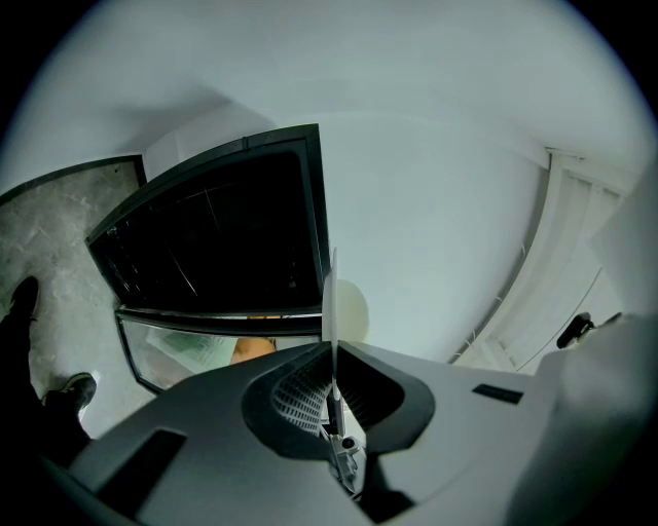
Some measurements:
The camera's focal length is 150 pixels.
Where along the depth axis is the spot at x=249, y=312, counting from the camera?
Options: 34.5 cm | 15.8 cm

34.5 cm

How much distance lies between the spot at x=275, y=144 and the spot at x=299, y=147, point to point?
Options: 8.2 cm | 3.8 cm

3.8 cm

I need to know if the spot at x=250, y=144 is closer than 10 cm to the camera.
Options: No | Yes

No

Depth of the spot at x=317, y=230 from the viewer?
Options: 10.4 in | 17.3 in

10.4 in

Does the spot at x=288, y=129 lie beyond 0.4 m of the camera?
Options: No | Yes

No

